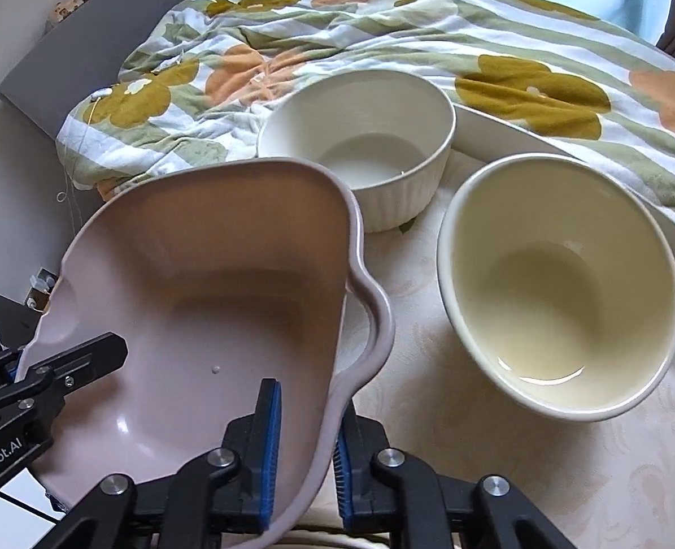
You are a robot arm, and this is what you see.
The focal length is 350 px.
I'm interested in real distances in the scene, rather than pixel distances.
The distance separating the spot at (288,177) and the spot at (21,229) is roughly 122.1 centimetres.
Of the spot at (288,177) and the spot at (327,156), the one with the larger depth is the spot at (327,156).
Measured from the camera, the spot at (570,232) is 13.9 centimetres away.
